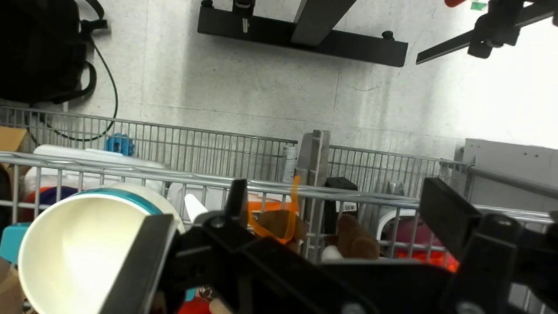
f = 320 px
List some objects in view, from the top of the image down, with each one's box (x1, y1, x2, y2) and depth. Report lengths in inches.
black backpack: [0, 0, 108, 104]; 32.5 in
blue plastic toy: [105, 133, 135, 156]; 38.7 in
white plastic bottle: [281, 146, 296, 183]; 34.6 in
white bowl: [18, 183, 184, 314]; 12.2 in
brown plush toy: [257, 210, 308, 253]; 12.1 in
brown plush toy: [324, 215, 380, 259]; 11.8 in

